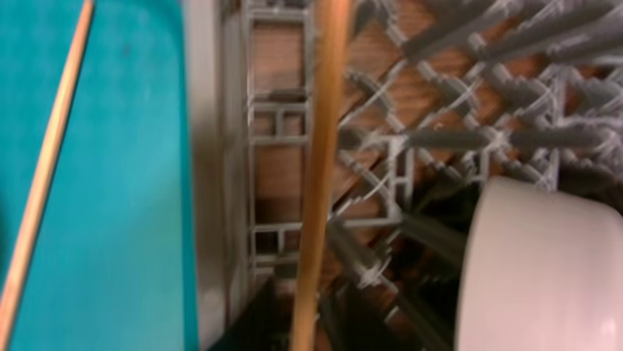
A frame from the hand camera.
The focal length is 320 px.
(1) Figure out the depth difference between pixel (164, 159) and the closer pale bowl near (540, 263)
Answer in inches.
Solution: around 3.0 inches
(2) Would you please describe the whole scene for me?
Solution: This is a blurry close-up with a bright teal surface on the left and a grey latticed rack with prongs on the right. One thin wooden stick lies over the teal area and another runs down the middle of the view. A smooth, white, rounded object sits at the lower right, and a brown surface shows through the lattice.
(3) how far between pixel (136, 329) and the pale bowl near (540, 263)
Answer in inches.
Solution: around 8.7 inches
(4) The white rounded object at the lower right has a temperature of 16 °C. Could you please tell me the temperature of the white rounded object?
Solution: The white rounded object has a temperature of 16 °C.
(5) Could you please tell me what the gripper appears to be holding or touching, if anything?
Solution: The gripper appears to be holding a thin wooden stick, like a chopstick.
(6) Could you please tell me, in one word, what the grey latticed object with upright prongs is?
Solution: Rack
